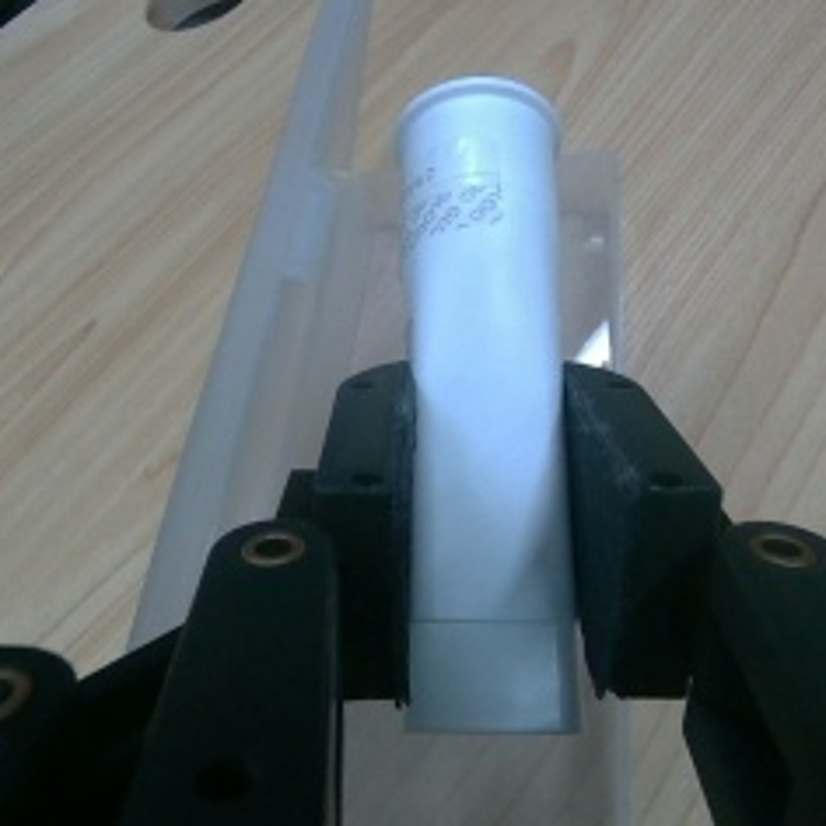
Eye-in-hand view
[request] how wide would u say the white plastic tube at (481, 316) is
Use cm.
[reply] 1.9 centimeters
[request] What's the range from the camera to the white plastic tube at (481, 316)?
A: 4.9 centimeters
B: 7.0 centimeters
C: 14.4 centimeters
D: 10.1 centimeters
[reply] D
